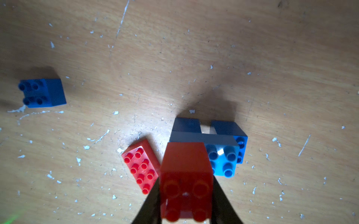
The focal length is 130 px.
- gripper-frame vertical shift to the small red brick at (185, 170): up 3.0 cm
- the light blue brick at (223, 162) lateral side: right
